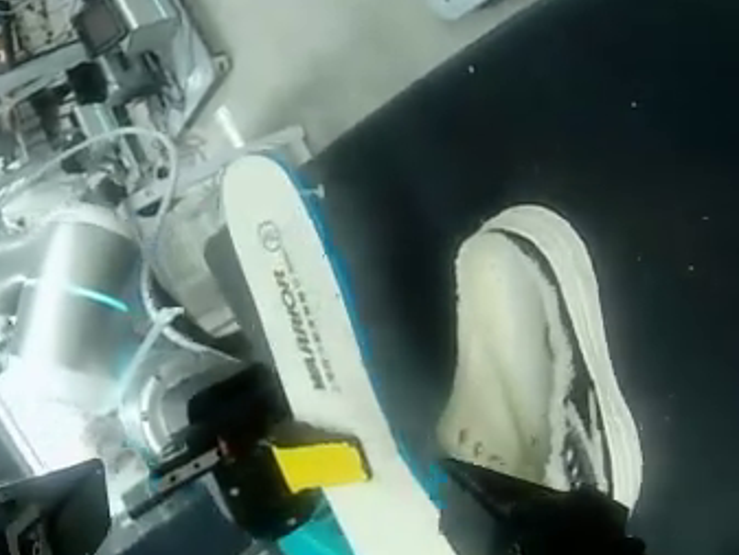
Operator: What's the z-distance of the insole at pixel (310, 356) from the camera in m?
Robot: 0.179 m
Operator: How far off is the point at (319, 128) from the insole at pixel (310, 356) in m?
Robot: 1.400 m
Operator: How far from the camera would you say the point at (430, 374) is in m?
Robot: 0.435 m
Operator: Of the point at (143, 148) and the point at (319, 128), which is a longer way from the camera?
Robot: the point at (143, 148)
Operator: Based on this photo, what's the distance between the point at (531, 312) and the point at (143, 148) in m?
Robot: 2.695 m
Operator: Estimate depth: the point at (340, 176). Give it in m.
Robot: 0.393 m
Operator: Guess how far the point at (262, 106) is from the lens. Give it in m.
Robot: 1.616 m
